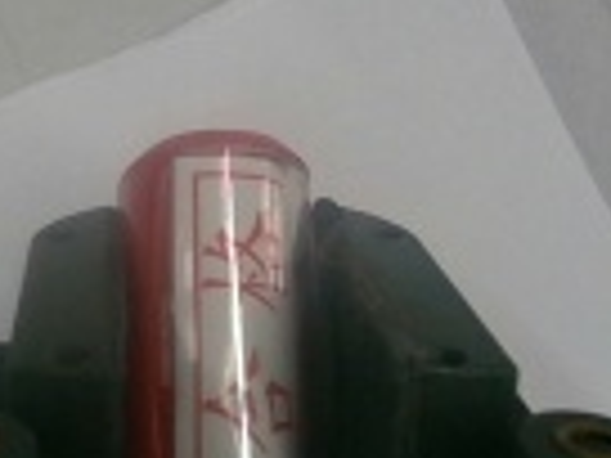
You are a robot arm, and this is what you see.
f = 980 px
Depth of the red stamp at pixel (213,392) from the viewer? 88 mm.
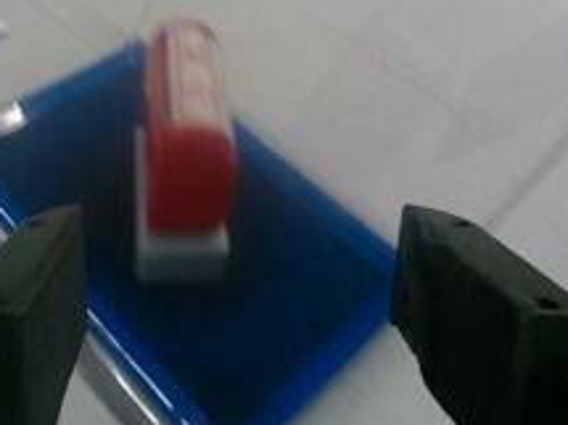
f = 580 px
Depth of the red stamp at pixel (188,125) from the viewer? 133 mm.
